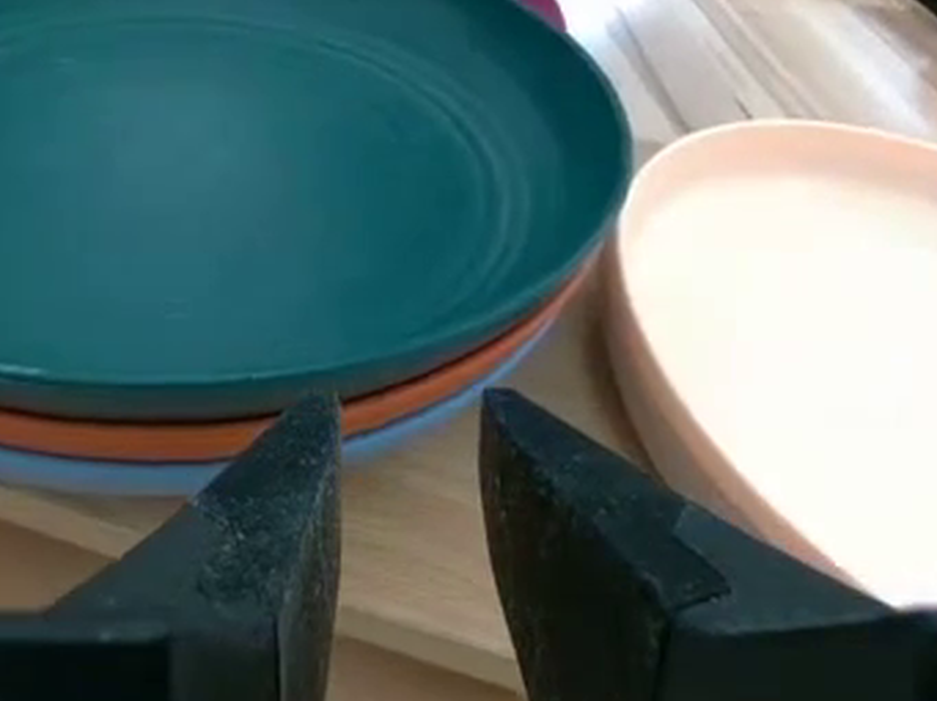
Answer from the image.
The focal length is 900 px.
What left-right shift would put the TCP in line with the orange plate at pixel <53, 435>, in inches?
For the fingers to line up with the orange plate at pixel <53, 435>, the hand should shift 2.1 in to the left.
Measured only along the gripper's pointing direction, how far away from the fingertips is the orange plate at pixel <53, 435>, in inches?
For the fingertips to be even with the orange plate at pixel <53, 435>, the arm must advance 0.8 in.
